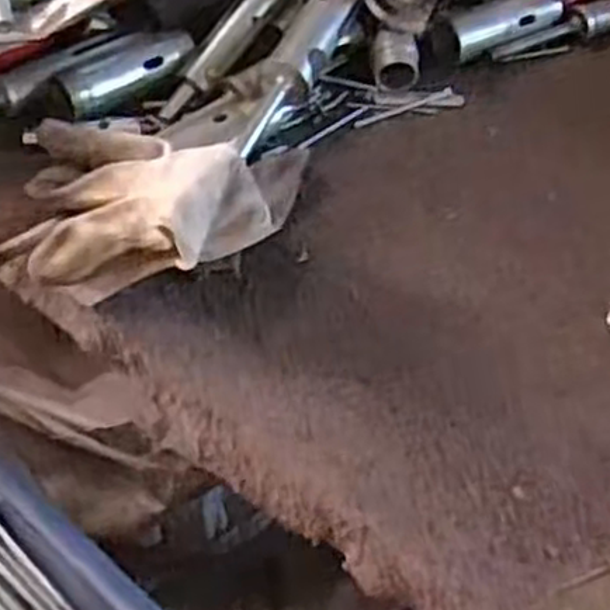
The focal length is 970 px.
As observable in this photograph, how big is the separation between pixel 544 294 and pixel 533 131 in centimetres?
9.7

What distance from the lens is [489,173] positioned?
0.451 m

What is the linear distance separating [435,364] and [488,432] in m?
0.034

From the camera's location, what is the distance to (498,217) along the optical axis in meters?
0.435

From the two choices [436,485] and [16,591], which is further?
[16,591]

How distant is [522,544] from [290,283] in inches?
5.37

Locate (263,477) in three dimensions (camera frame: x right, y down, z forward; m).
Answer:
(-0.015, 0.063, 0.358)

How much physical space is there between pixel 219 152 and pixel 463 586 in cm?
17.8

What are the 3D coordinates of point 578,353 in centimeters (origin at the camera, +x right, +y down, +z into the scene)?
(11.1, 2.0, 39.4)

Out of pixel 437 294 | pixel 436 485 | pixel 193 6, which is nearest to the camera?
pixel 436 485

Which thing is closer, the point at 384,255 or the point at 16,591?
the point at 384,255

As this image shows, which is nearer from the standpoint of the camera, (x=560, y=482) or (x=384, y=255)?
(x=560, y=482)

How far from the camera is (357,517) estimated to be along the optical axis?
0.344m

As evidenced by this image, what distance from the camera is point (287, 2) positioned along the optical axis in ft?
1.528

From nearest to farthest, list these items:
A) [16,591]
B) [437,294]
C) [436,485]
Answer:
[436,485] < [437,294] < [16,591]

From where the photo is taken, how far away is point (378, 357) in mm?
385

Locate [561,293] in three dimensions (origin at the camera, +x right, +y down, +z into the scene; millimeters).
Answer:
(110, -5, 414)

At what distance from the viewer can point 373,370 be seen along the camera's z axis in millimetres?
381

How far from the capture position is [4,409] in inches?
29.71

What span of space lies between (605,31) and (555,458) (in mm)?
254

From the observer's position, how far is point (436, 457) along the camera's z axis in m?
0.361

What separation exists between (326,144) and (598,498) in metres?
0.200

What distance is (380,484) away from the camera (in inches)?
13.85
